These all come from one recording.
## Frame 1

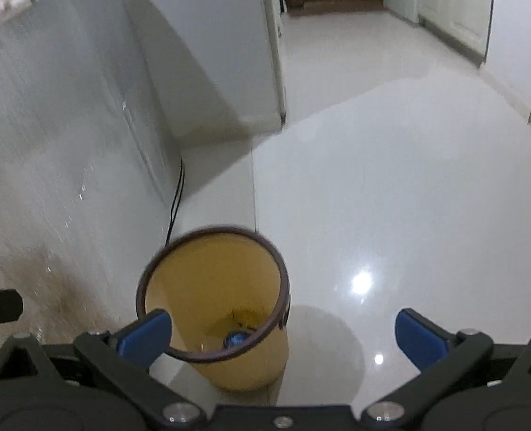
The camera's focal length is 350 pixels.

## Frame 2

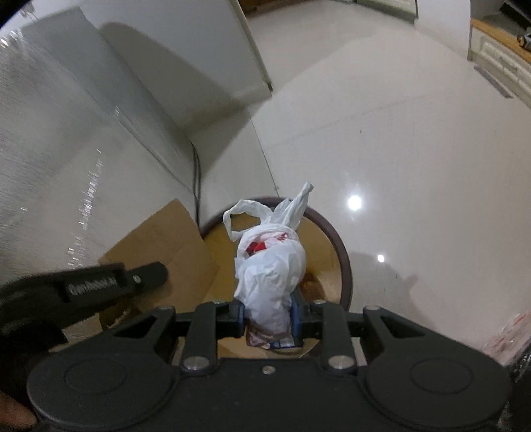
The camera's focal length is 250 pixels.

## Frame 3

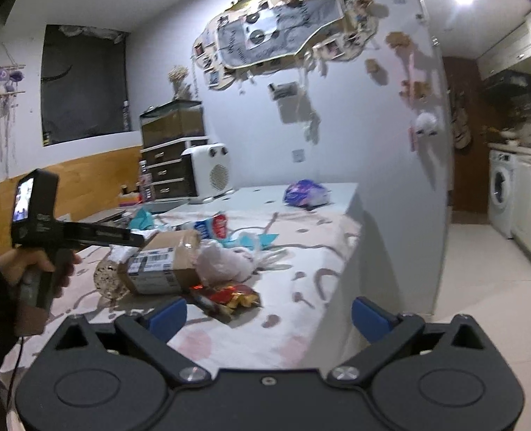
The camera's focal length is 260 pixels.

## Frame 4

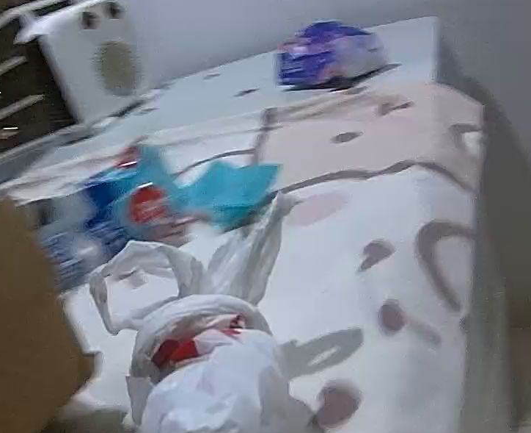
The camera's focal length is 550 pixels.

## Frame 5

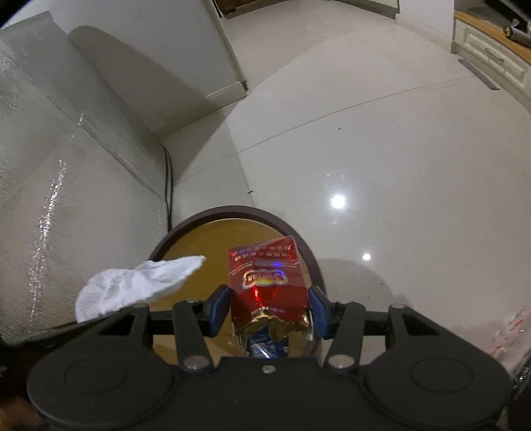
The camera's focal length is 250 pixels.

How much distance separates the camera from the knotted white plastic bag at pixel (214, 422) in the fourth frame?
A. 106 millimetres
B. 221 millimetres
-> A
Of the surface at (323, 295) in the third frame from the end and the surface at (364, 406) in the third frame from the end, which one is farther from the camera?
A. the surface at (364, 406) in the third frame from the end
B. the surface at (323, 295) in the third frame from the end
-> B
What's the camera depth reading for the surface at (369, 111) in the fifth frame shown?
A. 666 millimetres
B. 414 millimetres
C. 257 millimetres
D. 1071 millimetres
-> A
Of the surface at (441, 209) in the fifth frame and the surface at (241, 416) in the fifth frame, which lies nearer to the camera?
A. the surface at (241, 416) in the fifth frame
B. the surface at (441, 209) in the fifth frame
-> A
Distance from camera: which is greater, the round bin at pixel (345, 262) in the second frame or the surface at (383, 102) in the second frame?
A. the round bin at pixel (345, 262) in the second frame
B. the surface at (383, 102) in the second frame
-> B
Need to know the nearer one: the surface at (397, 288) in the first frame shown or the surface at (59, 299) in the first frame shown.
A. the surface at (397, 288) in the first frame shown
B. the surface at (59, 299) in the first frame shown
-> B
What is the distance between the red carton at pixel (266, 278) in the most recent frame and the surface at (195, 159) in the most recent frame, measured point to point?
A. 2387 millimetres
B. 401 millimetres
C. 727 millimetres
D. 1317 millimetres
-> C
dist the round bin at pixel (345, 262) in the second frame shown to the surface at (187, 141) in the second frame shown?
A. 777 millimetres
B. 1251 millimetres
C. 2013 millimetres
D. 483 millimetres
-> A
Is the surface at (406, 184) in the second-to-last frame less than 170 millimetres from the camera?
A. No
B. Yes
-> A
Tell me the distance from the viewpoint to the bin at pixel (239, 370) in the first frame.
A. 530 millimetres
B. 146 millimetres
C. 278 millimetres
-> A
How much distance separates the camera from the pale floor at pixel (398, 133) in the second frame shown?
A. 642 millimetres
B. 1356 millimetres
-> A
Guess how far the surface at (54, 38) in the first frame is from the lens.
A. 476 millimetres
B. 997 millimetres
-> A
